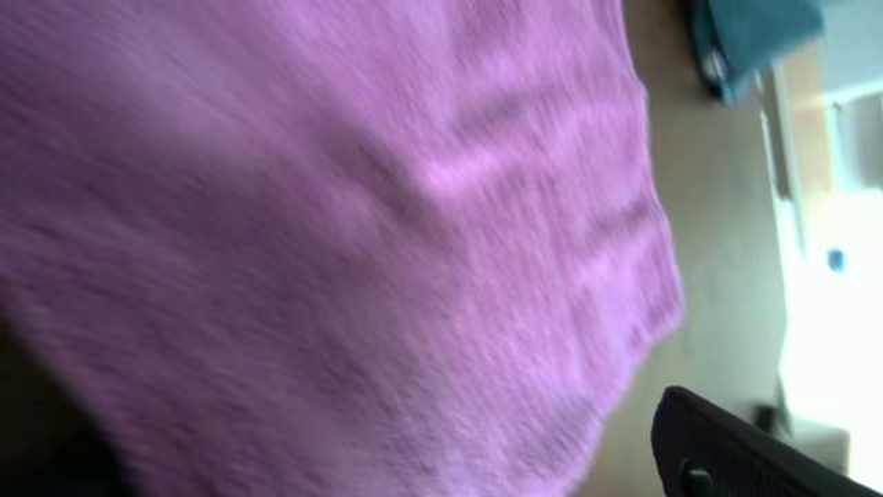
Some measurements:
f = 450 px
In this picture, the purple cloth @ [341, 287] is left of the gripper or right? Left
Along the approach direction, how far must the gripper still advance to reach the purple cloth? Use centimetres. ~3.3 cm
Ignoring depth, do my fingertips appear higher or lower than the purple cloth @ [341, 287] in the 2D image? Lower
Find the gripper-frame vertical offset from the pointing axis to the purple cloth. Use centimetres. Up by 1.0 cm
